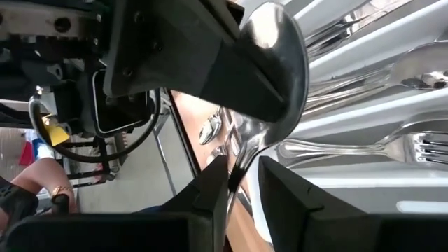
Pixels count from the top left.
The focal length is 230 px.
**Question:** The gripper must shift which way to line up with the spoon at column 211, row 129, left or right?
**Answer:** left

**Question:** How far are the gripper fingertips from the fork at column 417, row 148? Give it in millimetres. A rough figure will do.
**Answer:** 166

**Question:** How far forward must the end effector still travel before its fingertips draw even with the spoon at column 211, row 129? Give it in millimetres. A rough figure will do.
**Answer:** 276

